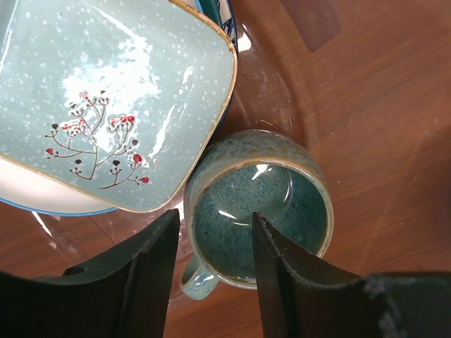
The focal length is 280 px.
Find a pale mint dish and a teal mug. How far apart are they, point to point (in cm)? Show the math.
Pale mint dish: at (116, 88), depth: about 18.0 cm
Teal mug: at (292, 196), depth: about 24.3 cm
Offset across the image: about 15.1 cm
Depth offset = 24.3 - 18.0 = 6.3 cm
Straight-line distance = sqrt(offset across the image^2 + depth offset^2) = sqrt(15.1^2 + 6.3^2) = 16.4 cm
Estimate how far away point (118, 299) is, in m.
0.065
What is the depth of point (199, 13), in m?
0.153
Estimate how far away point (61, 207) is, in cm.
19.4
